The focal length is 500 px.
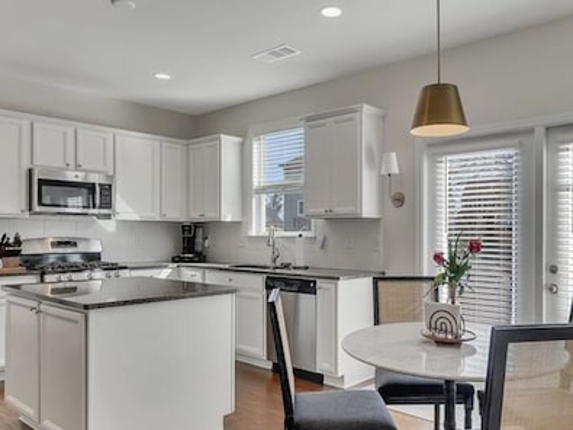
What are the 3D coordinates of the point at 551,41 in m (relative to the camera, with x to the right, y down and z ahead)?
(1.86, -1.22, 3.40)

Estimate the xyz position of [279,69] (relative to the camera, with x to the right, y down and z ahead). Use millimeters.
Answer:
(-54, -1329, 4660)

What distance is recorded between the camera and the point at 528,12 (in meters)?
3.29

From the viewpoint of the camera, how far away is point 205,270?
540 centimetres

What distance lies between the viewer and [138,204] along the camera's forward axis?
5744mm

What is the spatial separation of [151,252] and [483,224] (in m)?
4.01

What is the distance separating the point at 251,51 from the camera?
425 cm

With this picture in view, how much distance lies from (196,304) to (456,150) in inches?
93.4

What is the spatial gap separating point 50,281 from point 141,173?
1627mm

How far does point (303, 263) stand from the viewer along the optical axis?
16.8 feet

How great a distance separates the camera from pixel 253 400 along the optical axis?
12.3 feet

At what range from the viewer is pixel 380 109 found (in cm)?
438

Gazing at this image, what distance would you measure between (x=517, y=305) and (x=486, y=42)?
79.0 inches

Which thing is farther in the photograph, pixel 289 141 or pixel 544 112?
pixel 289 141

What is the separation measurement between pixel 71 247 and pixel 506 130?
14.1 ft

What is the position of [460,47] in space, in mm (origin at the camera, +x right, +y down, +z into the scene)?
(1388, -1329, 3918)

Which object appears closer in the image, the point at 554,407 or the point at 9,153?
the point at 554,407

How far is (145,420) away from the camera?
275cm

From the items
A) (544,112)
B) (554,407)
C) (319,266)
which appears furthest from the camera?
(319,266)

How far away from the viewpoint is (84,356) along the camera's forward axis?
101 inches

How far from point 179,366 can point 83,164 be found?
10.1 feet

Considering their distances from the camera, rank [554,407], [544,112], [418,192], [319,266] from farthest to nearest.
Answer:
1. [319,266]
2. [418,192]
3. [544,112]
4. [554,407]
